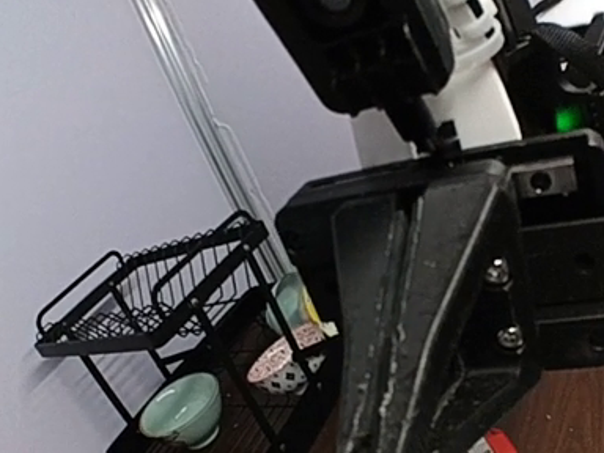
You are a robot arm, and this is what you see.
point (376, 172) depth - 15.7 cm
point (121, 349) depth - 47.4 cm
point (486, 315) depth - 12.8 cm
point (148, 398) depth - 76.7 cm
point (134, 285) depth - 75.2 cm
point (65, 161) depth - 74.8 cm
